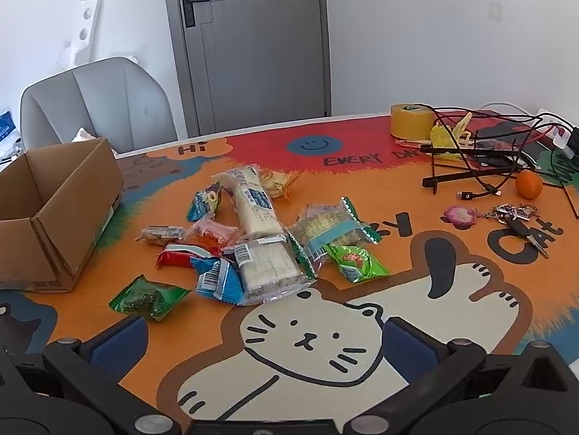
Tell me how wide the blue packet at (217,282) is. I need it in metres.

0.038m

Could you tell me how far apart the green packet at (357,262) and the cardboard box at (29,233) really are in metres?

0.307m

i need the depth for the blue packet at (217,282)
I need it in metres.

0.318m

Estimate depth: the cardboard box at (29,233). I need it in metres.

0.300m

